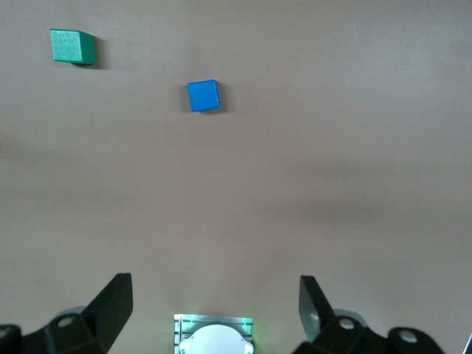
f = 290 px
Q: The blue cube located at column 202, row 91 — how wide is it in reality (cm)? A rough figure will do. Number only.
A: 5
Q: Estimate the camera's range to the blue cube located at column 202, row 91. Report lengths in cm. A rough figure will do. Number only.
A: 50
